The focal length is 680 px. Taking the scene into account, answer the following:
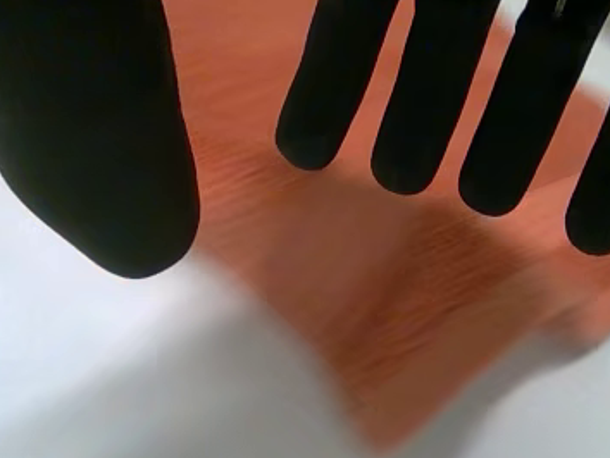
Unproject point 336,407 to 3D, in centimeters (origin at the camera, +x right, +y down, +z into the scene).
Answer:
(1.0, 5.6, 20.9)

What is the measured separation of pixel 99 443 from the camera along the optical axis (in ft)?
0.599

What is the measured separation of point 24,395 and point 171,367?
0.128 feet

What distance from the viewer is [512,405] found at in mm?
235

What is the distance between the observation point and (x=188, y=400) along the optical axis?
7.76 inches

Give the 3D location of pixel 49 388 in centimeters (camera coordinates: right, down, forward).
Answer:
(-6.9, 4.3, 18.8)

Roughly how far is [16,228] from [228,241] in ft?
0.215

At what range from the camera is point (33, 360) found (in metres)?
0.192

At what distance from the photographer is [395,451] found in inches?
8.16

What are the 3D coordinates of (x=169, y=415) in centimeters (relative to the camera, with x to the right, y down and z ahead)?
(-3.8, 5.3, 19.3)

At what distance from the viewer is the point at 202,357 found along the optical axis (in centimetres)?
20.7

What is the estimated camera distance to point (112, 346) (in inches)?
7.89

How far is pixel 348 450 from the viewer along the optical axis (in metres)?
0.202

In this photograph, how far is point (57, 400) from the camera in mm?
187
